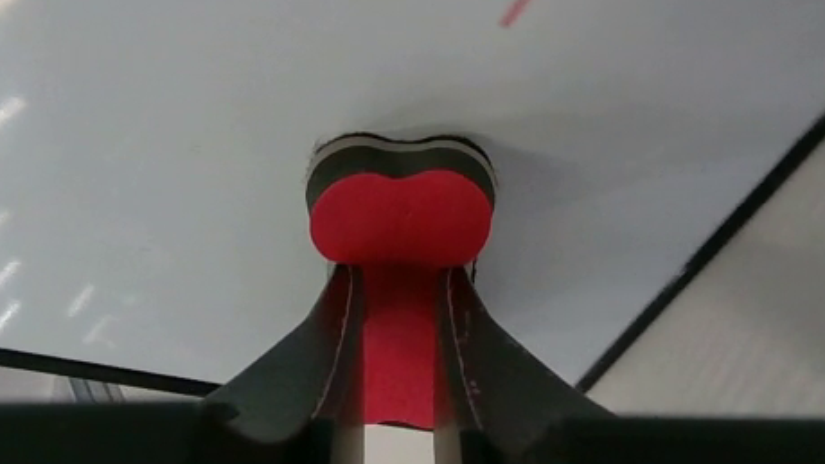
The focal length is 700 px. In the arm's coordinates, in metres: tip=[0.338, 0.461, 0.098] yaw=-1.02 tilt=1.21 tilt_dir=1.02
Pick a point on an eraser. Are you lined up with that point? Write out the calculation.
Eraser: pixel (401, 216)
Where the gripper would land if lowered straight down: (401, 281)
Gap right in the image: about 0.011 m
Gap up in the image: about 0.012 m
Image right, in the arm's axes = (cos(yaw), sin(yaw)) = (cos(-1.02), sin(-1.02)) = (0.523, -0.852)
Image up, in the arm's axes = (-sin(yaw), cos(yaw)) = (0.852, 0.523)
Move = gap right * image right + gap up * image up = 0.011 * (0.523, -0.852) + 0.012 * (0.852, 0.523) = (0.016, -0.003) m
Goal = tip + move = (0.338, 0.461) + (0.016, -0.003) = (0.354, 0.458) m
Length of the move = sqrt(0.016^2 + (-0.003)^2) = 0.016 m
Lined up (within 0.02 m)? 0.016 < 0.02, so yes
